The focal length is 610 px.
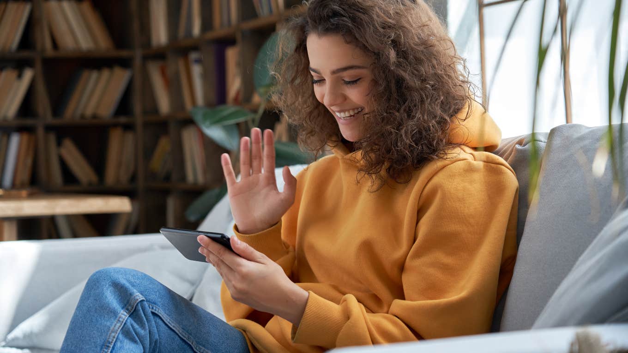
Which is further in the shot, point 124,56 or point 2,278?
point 124,56

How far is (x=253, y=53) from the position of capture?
2832 millimetres

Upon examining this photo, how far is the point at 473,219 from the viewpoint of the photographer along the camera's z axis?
0.99m

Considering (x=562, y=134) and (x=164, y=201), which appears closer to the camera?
(x=562, y=134)

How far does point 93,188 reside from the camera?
11.7ft

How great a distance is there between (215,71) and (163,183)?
2.70 feet

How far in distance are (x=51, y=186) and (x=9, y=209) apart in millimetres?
1431

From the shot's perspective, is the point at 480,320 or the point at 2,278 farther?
the point at 2,278

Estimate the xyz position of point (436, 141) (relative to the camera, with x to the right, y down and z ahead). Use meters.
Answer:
(0.22, -0.06, 1.07)

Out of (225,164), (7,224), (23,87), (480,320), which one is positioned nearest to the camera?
(480,320)

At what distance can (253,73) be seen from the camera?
263 cm

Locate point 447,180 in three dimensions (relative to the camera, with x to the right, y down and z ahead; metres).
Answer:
(0.22, 0.01, 1.02)

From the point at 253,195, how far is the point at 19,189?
7.76 ft

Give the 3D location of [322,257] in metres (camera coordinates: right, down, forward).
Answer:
(0.02, 0.16, 1.17)

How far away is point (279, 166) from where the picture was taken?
2.34m

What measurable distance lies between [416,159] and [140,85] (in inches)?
111

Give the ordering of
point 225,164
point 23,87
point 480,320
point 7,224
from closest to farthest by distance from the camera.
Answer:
point 480,320 < point 225,164 < point 7,224 < point 23,87

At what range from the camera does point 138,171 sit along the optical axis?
3.62 m

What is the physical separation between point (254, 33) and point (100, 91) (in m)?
1.25

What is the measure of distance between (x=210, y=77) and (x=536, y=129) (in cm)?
282

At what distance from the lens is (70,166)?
3598 mm

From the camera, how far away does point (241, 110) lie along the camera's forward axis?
249 cm

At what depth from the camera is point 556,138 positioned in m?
1.06
